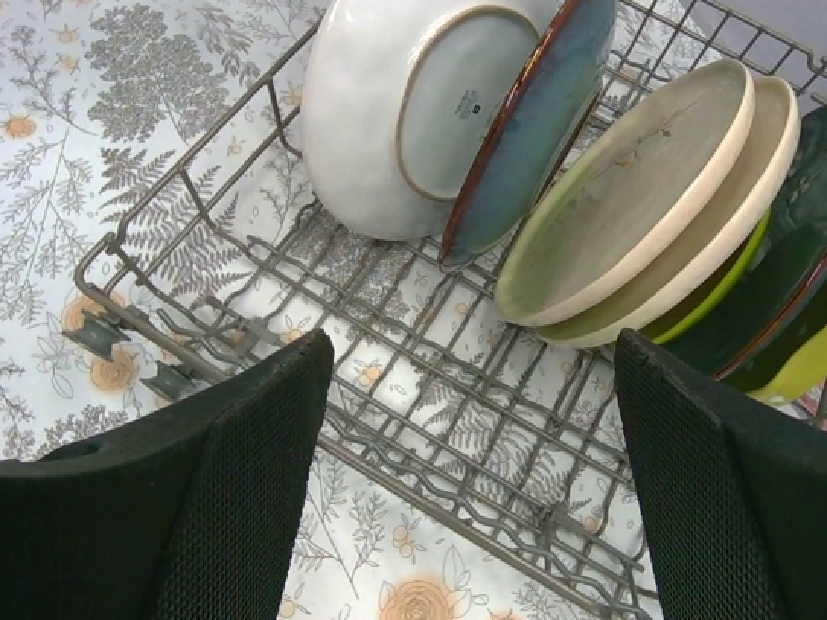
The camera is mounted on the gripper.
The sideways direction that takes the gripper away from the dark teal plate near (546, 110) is left.
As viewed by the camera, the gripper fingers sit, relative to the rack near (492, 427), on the left.
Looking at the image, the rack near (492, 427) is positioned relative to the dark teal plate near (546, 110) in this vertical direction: down.
